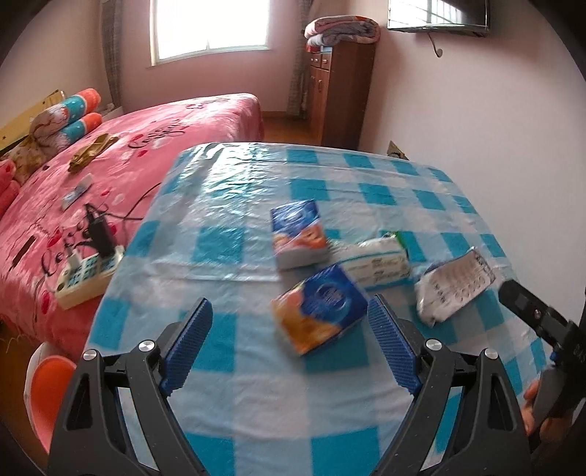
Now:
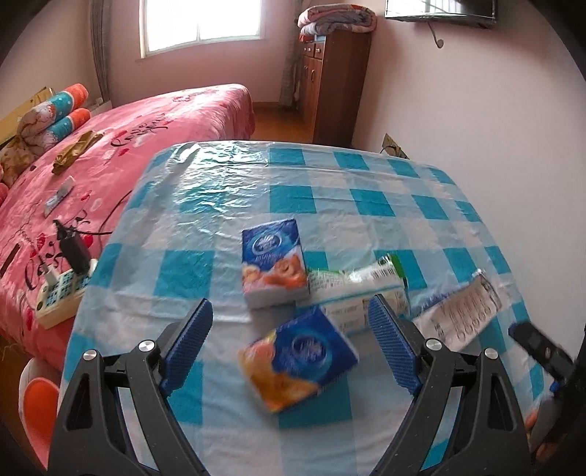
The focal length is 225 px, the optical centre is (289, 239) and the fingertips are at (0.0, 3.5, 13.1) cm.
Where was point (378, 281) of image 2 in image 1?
[384, 246]
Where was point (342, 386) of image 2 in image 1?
[358, 334]
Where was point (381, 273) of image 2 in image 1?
[386, 241]
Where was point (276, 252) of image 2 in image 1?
[301, 223]
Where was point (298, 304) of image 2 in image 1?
[318, 267]
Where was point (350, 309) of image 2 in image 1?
[363, 267]
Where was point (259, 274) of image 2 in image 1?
[288, 238]
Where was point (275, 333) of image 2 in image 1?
[303, 283]
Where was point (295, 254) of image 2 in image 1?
[316, 225]
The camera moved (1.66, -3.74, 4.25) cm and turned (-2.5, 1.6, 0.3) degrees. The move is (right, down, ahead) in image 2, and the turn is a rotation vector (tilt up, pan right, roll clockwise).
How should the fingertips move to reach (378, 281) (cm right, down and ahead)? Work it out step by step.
Match in image 1: (384, 246)
Lens distortion: too large to triangulate
Depth ≈ 17.4 cm
Right of the camera ≈ 7.4 cm
Down from the camera ≈ 3.5 cm
From the fingertips = (right, down, depth) − fingertips = (7.4, 3.5, 17.4) − (0.0, 3.5, 13.1) = (7.4, 0.0, 4.3) cm
Between the fingers? no
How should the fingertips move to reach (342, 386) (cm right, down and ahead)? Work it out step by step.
Match in image 1: (358, 334)
Lens distortion: too large to triangulate
Depth ≈ 14.5 cm
Right of the camera ≈ 4.1 cm
Down from the camera ≈ 11.5 cm
From the fingertips = (right, down, depth) − fingertips = (4.1, 11.5, 14.5) − (0.0, 3.5, 13.1) = (4.1, 8.0, 1.4) cm
Between the fingers? no
